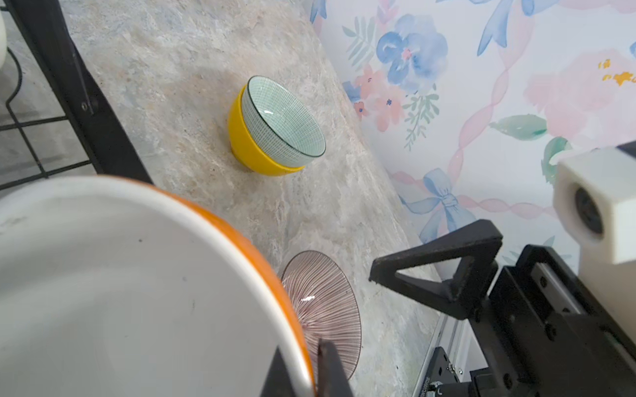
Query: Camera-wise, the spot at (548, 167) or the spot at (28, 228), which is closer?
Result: The spot at (28, 228).
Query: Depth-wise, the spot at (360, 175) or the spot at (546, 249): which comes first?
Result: The spot at (546, 249).
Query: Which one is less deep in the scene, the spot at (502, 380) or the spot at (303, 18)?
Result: The spot at (502, 380).
